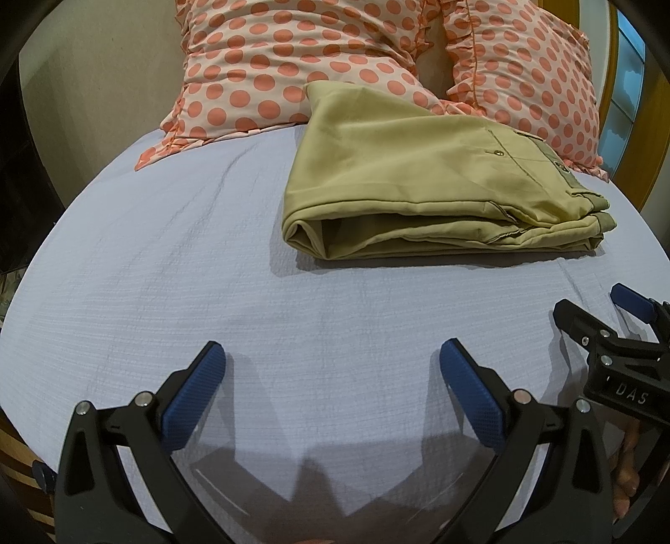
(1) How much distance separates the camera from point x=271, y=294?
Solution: 0.139 meters
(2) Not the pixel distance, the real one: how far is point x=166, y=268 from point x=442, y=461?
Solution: 0.195 meters
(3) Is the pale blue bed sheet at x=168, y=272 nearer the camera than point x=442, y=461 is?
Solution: no
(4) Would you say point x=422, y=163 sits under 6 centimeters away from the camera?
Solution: no
